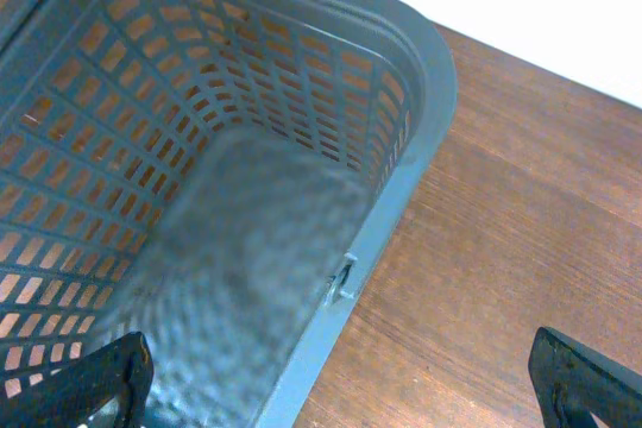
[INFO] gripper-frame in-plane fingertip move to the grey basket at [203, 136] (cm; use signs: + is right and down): -17.6, 5.1
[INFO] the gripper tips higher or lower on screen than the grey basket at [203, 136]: lower
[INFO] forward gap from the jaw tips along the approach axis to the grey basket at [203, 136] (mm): 405
